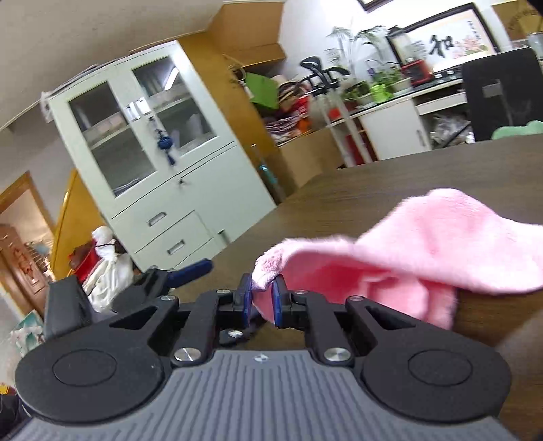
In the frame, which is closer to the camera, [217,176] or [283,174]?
[217,176]

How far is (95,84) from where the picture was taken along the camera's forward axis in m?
0.960

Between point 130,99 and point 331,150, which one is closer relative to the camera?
point 130,99

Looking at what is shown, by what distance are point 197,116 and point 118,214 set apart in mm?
696

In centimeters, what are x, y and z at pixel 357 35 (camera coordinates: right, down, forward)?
(68.1, -135.6, 136.5)

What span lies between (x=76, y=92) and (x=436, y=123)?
6.614 feet

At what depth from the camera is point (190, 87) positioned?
124.8 cm

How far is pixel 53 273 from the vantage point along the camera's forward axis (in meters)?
1.133

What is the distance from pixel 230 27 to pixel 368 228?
6.821 ft

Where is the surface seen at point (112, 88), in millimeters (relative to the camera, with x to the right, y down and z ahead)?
(-794, -706, 1021)

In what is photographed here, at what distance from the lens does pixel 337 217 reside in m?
0.448

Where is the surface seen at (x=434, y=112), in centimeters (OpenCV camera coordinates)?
(103.7, -66.3, 116.0)

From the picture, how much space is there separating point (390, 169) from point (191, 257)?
1.026 meters

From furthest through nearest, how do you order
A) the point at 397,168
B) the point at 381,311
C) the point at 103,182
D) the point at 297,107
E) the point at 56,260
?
the point at 297,107, the point at 56,260, the point at 103,182, the point at 397,168, the point at 381,311

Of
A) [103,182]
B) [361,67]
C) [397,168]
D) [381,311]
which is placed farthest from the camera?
[361,67]

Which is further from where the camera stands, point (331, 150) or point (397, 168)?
point (331, 150)

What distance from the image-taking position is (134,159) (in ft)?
3.635

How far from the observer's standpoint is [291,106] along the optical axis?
2.077 m

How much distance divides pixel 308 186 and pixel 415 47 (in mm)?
1622

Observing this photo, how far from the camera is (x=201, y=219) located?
50.13 inches

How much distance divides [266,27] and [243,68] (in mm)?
519

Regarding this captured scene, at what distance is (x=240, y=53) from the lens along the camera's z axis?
184.1cm

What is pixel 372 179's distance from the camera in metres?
0.517
